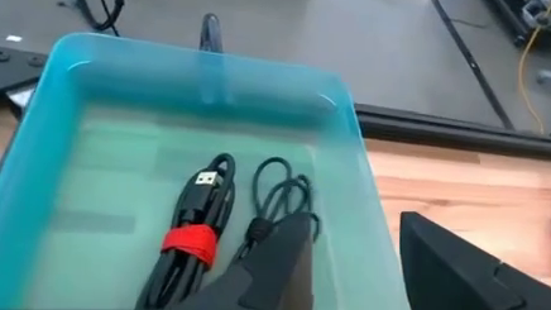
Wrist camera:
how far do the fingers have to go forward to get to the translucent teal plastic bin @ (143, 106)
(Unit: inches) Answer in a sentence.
The forward offset of the translucent teal plastic bin from the gripper's fingertips along the gripper's axis is 7.9 inches.
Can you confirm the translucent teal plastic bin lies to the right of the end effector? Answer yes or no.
No.
